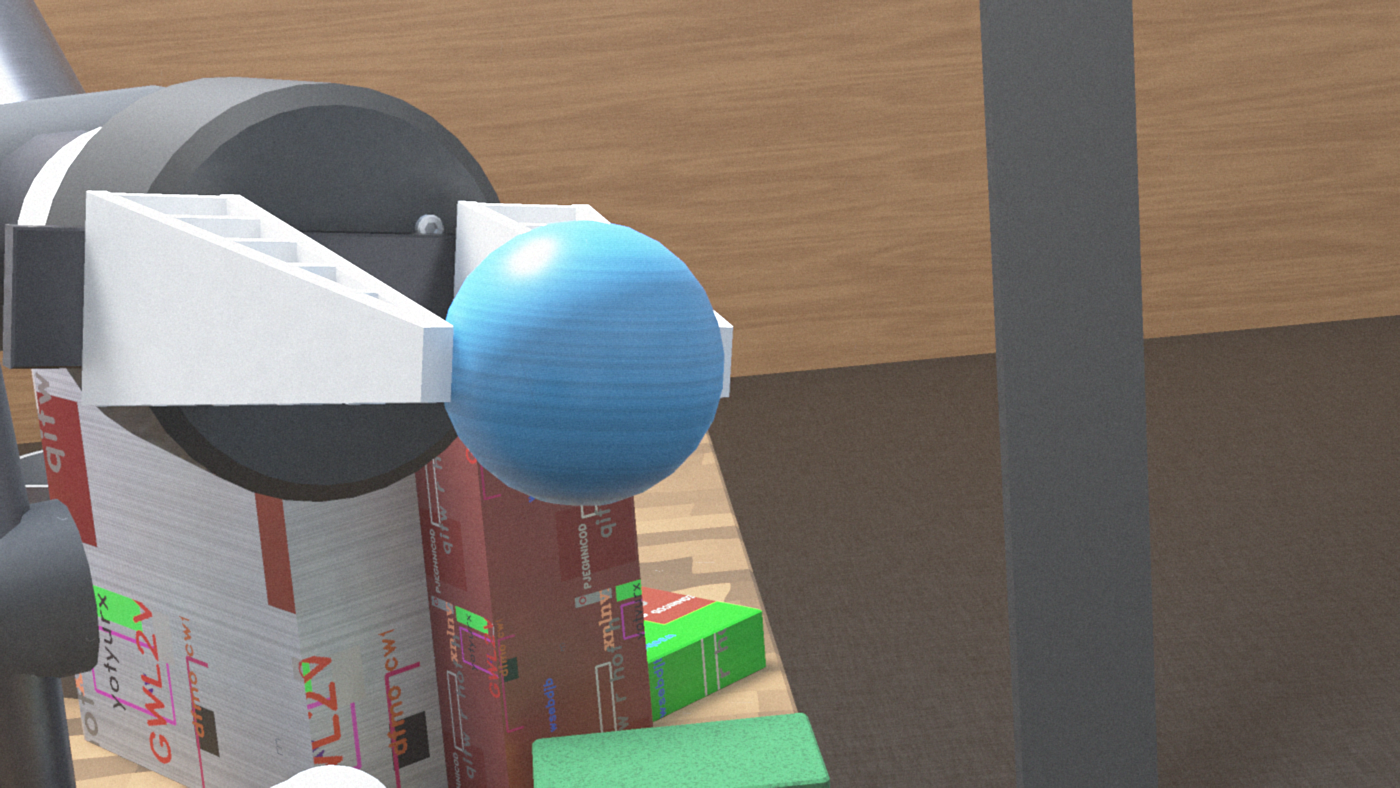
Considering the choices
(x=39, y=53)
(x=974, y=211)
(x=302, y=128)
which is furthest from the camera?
(x=974, y=211)

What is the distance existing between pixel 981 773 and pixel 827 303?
1.96 m

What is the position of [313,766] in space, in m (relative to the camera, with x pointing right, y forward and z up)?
(-0.135, 0.845, -0.130)

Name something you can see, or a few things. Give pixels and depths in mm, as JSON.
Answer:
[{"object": "ball", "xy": [583, 363], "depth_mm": 317}]

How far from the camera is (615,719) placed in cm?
87.7

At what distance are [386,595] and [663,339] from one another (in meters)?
0.55

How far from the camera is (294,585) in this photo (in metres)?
0.83

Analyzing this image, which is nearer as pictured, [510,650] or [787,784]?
[787,784]

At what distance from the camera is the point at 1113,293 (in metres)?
2.16

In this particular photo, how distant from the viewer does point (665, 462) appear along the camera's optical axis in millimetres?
329

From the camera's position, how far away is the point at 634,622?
87.6cm

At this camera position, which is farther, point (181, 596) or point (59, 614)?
point (181, 596)

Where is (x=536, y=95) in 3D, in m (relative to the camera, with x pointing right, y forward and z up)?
(-0.291, 4.294, 0.531)

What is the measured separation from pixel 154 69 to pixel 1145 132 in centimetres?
178.1

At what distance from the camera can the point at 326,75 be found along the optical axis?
13.953ft

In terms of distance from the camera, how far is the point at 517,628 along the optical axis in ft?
2.78

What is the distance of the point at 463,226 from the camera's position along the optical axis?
41.9cm

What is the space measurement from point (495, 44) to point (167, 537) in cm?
344.9
